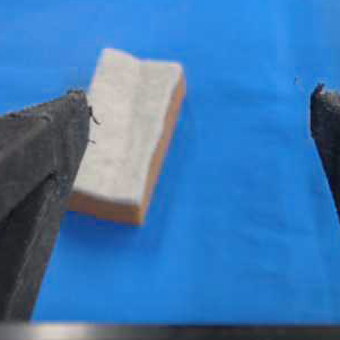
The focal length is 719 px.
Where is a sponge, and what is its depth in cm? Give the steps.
Location: (125, 133)
Edges: (100, 218), (145, 60)
Span in pixels = sqrt((145 - 100)^2 + (218 - 60)^2) = 164 px
Actual span: about 10.3 cm
Depth = focal length * actual span / span in pixels = 719 * 10.3 / 164 = 45.2 cm
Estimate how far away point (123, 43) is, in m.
0.510
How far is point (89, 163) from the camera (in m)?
0.408
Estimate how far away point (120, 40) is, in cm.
51.1
